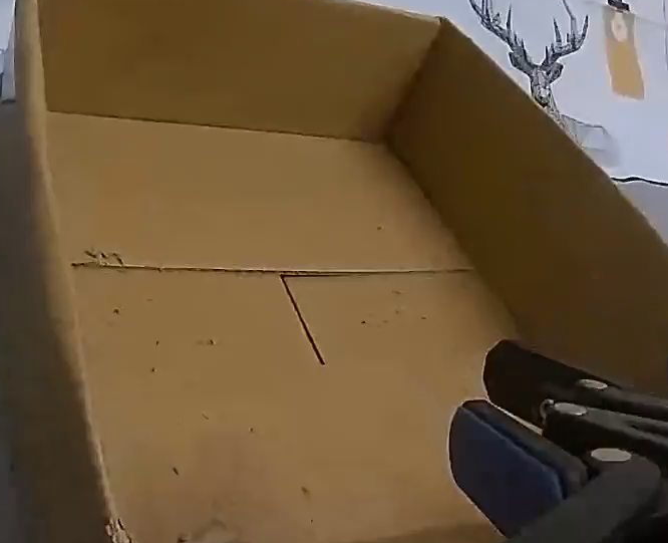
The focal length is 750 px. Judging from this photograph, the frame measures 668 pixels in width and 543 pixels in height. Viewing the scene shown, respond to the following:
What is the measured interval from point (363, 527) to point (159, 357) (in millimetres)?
115

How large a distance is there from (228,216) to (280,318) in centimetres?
7.4

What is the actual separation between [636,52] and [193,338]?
730mm

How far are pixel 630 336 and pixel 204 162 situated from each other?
0.260 metres

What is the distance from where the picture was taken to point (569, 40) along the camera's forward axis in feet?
2.566

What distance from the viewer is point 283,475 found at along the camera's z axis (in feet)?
0.982

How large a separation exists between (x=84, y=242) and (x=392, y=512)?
0.193m

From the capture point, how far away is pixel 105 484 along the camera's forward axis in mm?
147

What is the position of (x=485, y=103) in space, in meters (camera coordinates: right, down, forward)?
(0.097, -0.102, 0.452)

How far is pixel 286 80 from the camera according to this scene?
18.36 inches

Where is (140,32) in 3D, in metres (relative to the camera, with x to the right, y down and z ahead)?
(-0.108, -0.137, 0.402)

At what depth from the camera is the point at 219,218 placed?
40.4 cm

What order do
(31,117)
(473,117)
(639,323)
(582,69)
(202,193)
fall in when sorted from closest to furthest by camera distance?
1. (31,117)
2. (639,323)
3. (202,193)
4. (473,117)
5. (582,69)

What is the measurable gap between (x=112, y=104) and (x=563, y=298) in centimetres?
28.6

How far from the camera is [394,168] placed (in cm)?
51.4

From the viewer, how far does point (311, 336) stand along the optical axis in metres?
0.365

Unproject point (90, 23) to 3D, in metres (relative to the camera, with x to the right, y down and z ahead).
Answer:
(-0.133, -0.139, 0.385)

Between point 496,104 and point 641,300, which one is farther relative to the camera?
point 496,104

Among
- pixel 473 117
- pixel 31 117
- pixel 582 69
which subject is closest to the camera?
pixel 31 117

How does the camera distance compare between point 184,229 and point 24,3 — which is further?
point 184,229

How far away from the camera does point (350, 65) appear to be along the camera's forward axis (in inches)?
18.71

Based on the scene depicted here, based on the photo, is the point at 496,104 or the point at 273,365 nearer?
the point at 273,365

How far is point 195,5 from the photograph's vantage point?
1.316 feet
